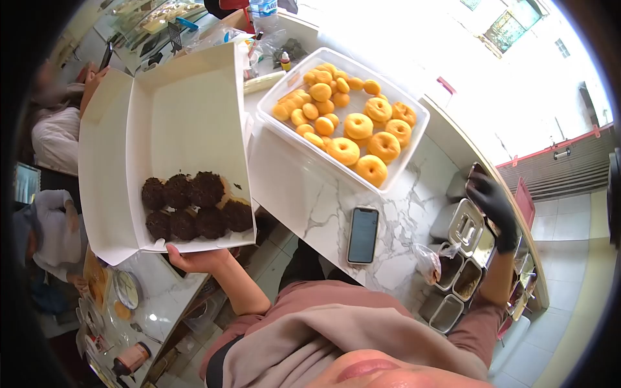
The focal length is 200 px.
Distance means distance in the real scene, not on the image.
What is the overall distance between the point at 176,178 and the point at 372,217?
1.493 feet

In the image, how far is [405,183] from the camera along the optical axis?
55.0cm

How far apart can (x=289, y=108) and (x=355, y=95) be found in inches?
7.67

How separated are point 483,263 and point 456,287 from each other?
12.6 centimetres

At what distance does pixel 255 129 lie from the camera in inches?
20.79

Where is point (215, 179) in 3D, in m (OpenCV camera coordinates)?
(-0.137, -0.027, 0.243)

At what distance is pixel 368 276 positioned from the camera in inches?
20.28

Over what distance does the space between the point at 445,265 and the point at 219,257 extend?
0.628 metres

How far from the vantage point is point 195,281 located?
46.5 cm

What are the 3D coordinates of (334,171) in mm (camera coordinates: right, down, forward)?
(45, -78, 539)

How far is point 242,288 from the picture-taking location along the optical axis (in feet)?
0.991

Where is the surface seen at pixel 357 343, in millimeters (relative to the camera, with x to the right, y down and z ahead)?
(32, 117, 129)

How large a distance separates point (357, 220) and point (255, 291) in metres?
0.310

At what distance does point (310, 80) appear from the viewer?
0.468 m

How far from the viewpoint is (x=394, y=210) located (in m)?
0.540

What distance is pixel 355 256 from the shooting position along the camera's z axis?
50.6cm

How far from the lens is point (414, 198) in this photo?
0.550m
